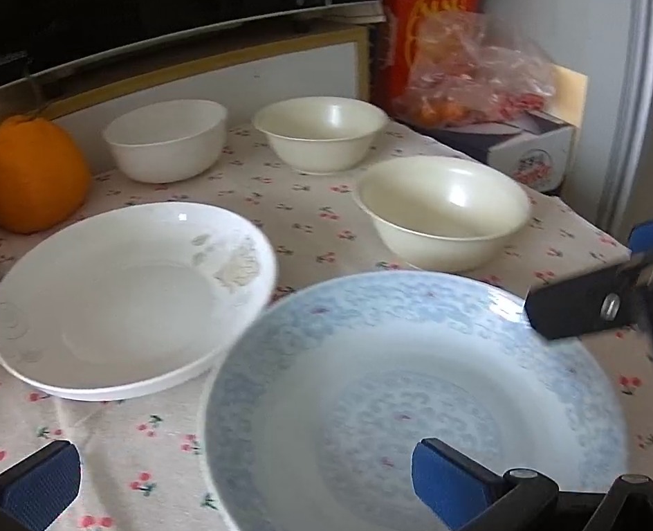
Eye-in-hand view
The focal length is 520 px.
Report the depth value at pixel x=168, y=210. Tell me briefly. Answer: Around 13.6 in.
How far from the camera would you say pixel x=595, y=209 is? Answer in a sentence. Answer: It's about 33.2 in away.
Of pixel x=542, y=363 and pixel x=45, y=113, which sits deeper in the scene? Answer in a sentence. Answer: That's pixel x=45, y=113.
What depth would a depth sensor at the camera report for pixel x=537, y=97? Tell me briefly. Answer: Depth: 29.0 in.
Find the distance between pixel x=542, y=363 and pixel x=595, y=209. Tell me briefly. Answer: Roughly 29.4 in.
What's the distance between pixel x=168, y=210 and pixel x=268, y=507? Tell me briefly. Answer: ~8.9 in
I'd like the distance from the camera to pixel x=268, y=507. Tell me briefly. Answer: Close to 7.3 in.
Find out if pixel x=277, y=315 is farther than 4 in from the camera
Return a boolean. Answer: true
